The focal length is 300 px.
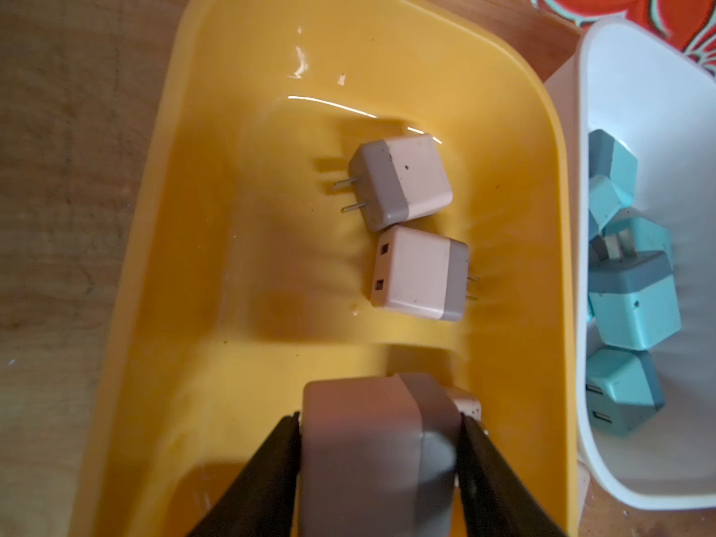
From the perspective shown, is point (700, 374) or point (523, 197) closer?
point (523, 197)

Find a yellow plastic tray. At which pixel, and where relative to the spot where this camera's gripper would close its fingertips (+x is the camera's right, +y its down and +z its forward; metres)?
(173,278), offset (-0.067, -0.045, 0.008)

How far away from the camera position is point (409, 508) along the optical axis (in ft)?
0.255

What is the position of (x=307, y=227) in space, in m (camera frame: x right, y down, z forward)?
(-0.026, -0.021, 0.162)

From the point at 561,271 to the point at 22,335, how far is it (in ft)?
0.741

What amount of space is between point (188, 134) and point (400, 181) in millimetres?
92

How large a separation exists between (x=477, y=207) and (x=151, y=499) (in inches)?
7.64

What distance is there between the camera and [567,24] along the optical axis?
10.02 inches

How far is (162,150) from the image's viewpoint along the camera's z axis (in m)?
0.090

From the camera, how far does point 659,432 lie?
184mm

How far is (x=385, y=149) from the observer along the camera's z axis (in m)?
0.151

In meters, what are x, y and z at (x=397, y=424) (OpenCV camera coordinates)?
(0.010, 0.036, 0.076)

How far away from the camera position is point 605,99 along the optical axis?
0.696ft

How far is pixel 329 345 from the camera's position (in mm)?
160

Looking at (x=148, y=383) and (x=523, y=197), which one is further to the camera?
(x=523, y=197)

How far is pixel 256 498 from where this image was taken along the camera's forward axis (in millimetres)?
66

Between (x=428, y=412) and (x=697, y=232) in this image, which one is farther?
(x=697, y=232)

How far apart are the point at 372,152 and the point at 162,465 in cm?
14.7
